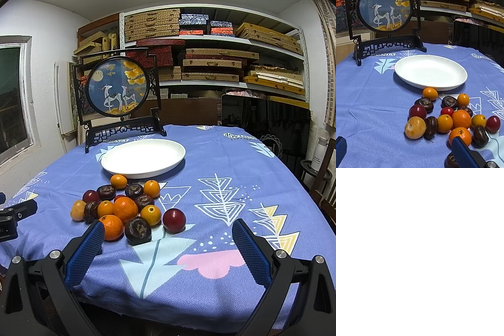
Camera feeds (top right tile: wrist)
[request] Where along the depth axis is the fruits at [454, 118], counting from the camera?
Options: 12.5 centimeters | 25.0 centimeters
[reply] 25.0 centimeters
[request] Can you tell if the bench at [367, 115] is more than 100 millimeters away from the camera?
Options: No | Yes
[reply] Yes
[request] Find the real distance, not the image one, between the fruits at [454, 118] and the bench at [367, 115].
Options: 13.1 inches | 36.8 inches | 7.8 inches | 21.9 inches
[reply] 7.8 inches
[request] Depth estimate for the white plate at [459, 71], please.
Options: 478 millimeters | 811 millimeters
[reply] 478 millimeters
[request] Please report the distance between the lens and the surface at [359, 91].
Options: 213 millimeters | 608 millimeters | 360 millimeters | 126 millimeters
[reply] 360 millimeters
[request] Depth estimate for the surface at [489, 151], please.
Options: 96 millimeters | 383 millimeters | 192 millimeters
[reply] 192 millimeters
